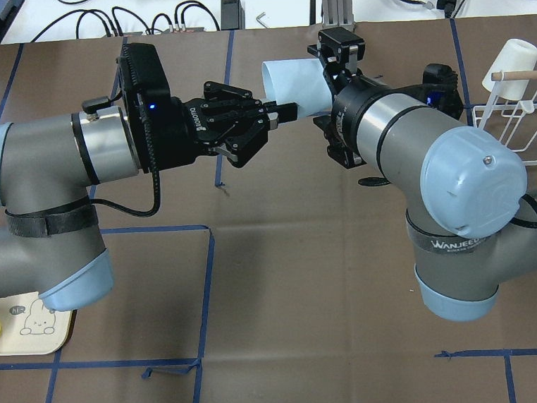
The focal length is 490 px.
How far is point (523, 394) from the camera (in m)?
0.747
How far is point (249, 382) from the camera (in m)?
0.781
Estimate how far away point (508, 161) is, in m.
0.354
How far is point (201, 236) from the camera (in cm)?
89.3
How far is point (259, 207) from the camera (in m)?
0.904
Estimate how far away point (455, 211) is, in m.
0.356
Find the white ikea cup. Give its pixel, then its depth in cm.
(516, 55), 81.9 cm
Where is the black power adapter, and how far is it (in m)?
(232, 13), 1.207 m
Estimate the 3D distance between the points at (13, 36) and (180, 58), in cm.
49.0
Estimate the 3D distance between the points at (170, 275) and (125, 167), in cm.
39.5
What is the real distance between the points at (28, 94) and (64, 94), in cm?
7.9
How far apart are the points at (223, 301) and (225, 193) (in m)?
0.210
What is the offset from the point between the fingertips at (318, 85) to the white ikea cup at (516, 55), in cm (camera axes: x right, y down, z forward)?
32.3, -11.0, 20.7
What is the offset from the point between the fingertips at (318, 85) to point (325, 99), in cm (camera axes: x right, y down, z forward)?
0.9, 2.2, -1.6
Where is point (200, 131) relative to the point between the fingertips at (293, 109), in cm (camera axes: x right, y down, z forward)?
-9.5, 3.7, -5.4
